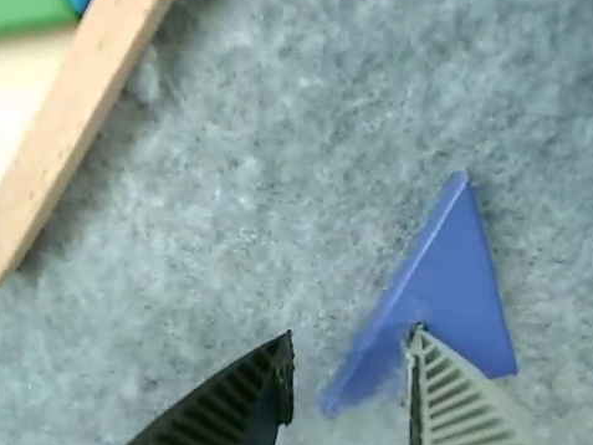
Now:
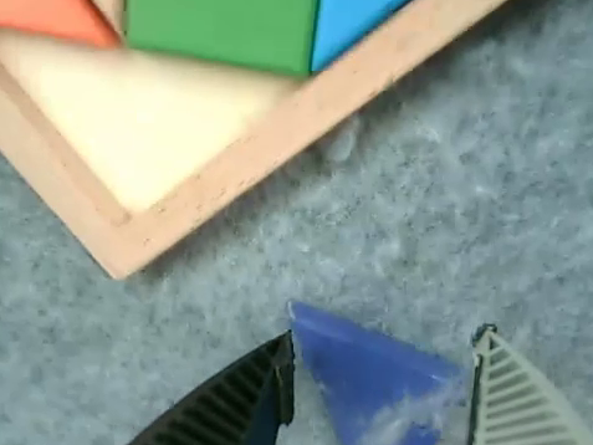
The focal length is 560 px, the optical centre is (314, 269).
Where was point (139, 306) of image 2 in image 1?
[31, 309]
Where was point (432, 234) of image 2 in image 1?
[284, 148]
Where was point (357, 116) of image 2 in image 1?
[152, 45]
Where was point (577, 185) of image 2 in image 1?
[414, 43]
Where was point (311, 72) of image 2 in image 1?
[78, 14]
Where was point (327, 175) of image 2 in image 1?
[155, 120]
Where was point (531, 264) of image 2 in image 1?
[401, 148]
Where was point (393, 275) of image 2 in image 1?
[264, 204]
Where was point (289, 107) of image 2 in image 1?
[71, 55]
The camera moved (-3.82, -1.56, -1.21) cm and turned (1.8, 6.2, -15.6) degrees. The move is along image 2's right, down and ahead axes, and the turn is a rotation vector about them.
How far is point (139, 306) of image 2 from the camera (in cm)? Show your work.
In image 1: (31, 309)
Lens distortion: small
With the camera's turn undone = (31, 309) rotated by (-1.8, -6.2, 15.6) degrees = (-52, 238)
Disparity in x = -52 - 139 = -191 px
Pixels from centre = -52 - 314 = -366 px
Depth = (focal length * move right - pixels from centre * move ahead) / disparity = (560 * (-3.82) - (-366) * (-1.21)) / (-191) = (-2139.2 - 442.86) / (-191) = -2582.06 / (-191) = 13.5 cm
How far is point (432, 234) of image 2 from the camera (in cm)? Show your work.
In image 1: (284, 148)
Lens distortion: small
With the camera's turn undone = (284, 148) rotated by (-1.8, -6.2, 15.6) degrees = (255, 153)
Disparity in x = 255 - 432 = -177 px
Pixels from centre = 255 - 314 = -59 px
Depth = (focal length * move right - pixels from centre * move ahead) / disparity = (560 * (-3.82) - (-59) * (-1.21)) / (-177) = (-2139.2 - 71.39) / (-177) = -2210.59 / (-177) = 12.5 cm
